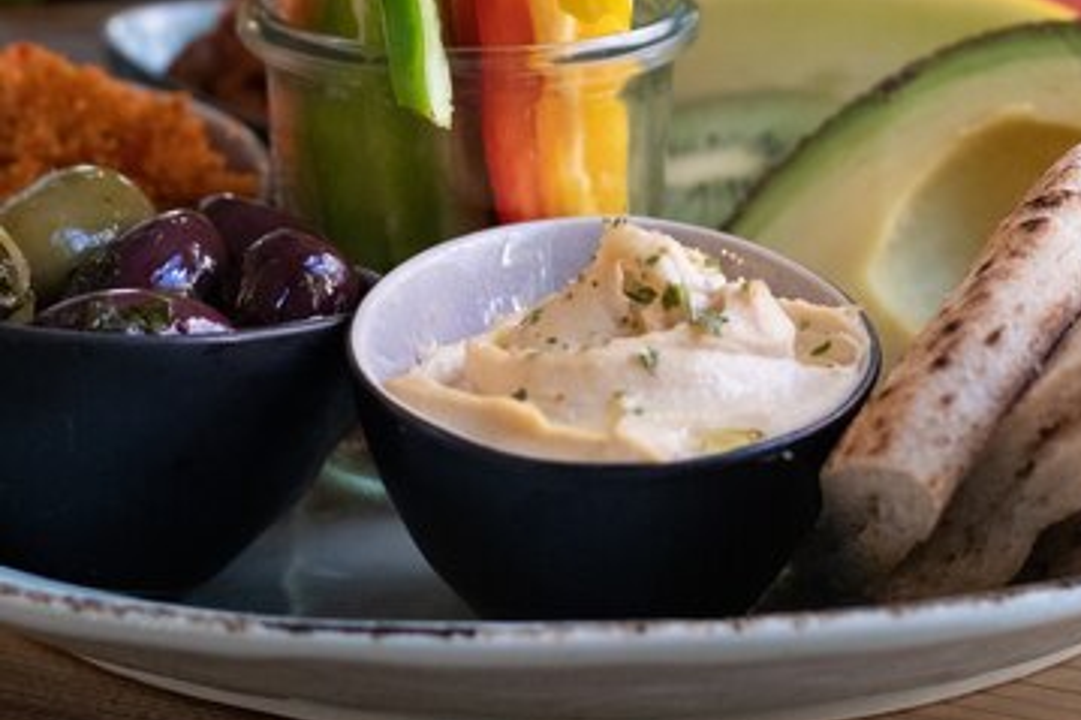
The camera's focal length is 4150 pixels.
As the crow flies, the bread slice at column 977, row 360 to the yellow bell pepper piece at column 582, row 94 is 11cm.
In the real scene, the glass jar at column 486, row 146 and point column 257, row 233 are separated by 5cm, point to point.
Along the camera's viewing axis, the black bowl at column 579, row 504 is 68cm out.
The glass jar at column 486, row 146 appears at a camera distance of 77cm.
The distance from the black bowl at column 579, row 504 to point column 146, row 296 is 9cm.
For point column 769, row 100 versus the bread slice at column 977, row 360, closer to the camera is the bread slice at column 977, row 360.
